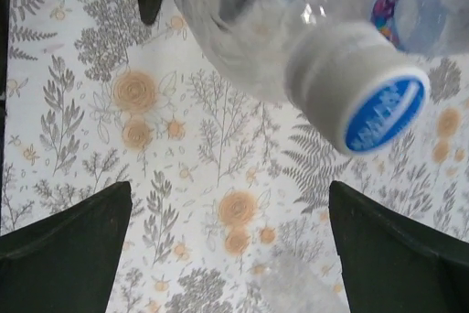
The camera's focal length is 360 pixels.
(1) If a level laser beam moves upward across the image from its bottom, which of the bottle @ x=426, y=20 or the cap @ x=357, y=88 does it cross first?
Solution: The cap
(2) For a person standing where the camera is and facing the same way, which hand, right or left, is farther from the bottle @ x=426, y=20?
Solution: Left
